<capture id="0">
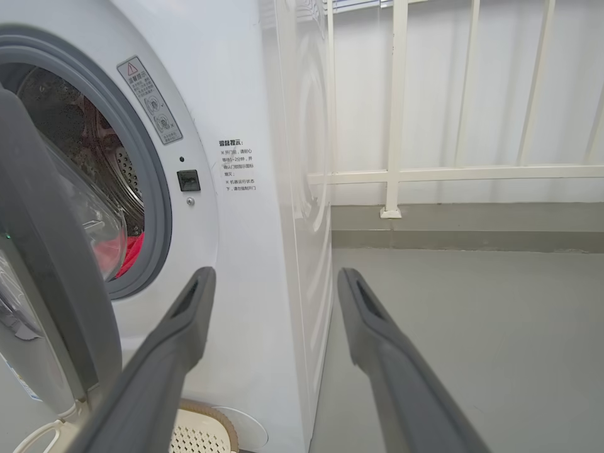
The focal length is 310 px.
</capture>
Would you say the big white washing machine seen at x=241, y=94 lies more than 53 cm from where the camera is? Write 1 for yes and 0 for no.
0
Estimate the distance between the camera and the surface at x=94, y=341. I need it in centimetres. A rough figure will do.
18
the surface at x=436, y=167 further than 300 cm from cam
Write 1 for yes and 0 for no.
0
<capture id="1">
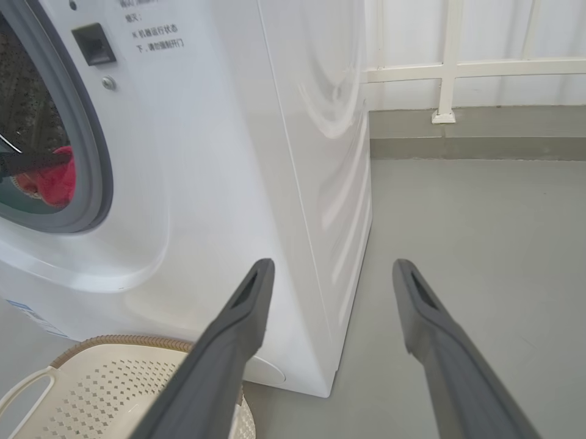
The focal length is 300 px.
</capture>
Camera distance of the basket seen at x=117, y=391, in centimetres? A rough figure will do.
49
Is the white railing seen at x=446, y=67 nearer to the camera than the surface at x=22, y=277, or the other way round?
surface at x=22, y=277
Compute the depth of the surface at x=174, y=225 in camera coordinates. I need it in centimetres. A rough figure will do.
26
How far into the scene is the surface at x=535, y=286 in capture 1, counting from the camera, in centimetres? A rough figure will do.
52
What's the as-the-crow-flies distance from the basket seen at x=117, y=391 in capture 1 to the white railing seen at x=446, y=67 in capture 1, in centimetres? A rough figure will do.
117
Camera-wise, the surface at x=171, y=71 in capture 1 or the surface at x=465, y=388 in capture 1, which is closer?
surface at x=465, y=388 in capture 1
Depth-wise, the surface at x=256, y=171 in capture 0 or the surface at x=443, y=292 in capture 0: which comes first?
surface at x=256, y=171 in capture 0
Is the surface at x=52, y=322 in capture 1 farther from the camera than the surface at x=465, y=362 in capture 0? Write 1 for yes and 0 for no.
0
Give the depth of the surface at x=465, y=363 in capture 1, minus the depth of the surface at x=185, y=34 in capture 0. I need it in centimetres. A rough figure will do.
-19
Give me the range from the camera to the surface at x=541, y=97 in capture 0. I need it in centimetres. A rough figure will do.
116
